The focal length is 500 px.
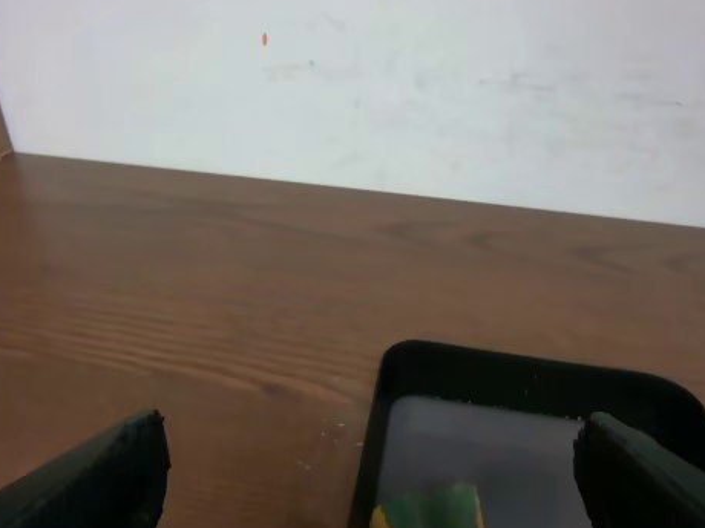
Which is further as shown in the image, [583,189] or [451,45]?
[583,189]

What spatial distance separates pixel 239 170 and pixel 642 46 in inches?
18.52

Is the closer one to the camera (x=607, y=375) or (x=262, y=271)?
(x=607, y=375)

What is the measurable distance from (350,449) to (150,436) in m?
0.215

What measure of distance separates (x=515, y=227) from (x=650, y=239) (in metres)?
0.152

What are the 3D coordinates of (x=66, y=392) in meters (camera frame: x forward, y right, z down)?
(0.320, -0.180, 0.081)

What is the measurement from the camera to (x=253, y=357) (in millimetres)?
353

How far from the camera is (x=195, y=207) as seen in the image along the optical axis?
21.85 inches

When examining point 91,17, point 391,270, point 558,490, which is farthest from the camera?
point 91,17

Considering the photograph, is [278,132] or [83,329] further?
[278,132]

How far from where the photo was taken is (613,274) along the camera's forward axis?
472 mm

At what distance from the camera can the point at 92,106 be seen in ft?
2.033

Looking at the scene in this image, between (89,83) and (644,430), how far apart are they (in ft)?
2.182

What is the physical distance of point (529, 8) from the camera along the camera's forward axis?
0.490m

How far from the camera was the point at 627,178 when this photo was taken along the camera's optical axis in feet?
1.827

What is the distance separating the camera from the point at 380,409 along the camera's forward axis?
30.0 centimetres

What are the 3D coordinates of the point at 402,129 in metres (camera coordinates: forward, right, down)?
(0.571, 0.058, -0.155)

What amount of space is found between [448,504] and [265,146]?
0.483 metres

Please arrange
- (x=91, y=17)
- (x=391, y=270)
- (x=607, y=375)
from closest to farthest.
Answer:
(x=607, y=375), (x=391, y=270), (x=91, y=17)

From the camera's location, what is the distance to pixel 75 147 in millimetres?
651

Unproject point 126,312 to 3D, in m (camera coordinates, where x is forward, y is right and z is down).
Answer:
(0.391, -0.174, 0.038)

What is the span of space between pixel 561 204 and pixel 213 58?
438 millimetres

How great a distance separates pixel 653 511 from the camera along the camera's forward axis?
0.229 ft
